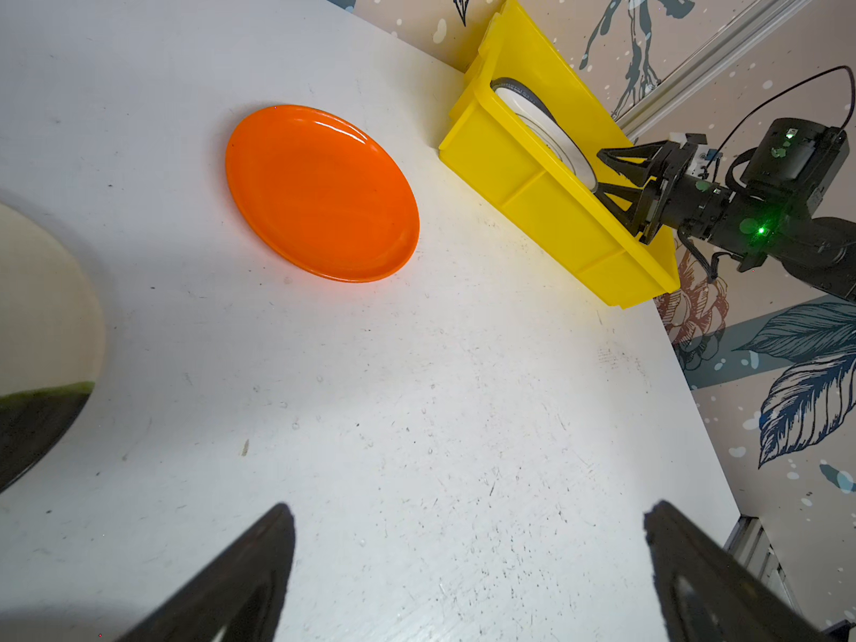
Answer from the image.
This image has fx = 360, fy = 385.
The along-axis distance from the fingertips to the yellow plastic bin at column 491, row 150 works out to 0.359m.
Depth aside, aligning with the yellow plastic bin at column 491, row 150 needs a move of 0.024m to the right and 0.059m up.
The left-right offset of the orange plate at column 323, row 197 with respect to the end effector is 0.120m to the left.
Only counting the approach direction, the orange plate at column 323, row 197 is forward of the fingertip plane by 0.245m.
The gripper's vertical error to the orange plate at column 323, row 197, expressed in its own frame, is 0.034m up.
